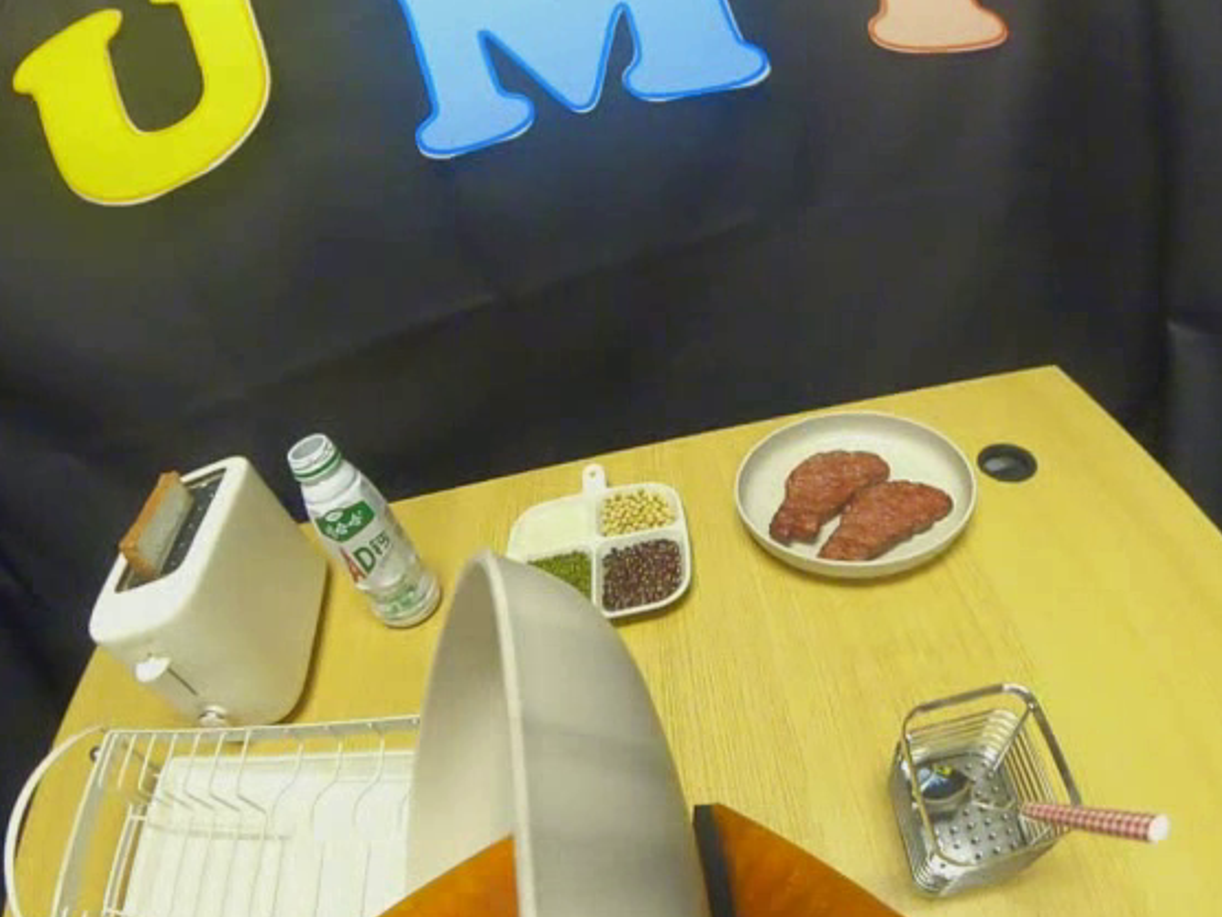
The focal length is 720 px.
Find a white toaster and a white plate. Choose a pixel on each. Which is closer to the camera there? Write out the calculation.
White toaster: at (205, 630), depth ≈ 45.5 cm
White plate: at (919, 454), depth ≈ 62.9 cm
Compare the depths: 45.5 < 62.9
Closer to the camera: white toaster
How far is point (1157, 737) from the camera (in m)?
0.374
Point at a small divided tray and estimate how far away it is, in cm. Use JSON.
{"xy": [596, 524], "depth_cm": 65.4}
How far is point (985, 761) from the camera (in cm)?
38.2
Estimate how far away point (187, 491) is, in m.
0.558
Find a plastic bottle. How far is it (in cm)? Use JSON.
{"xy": [372, 546], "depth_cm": 54.5}
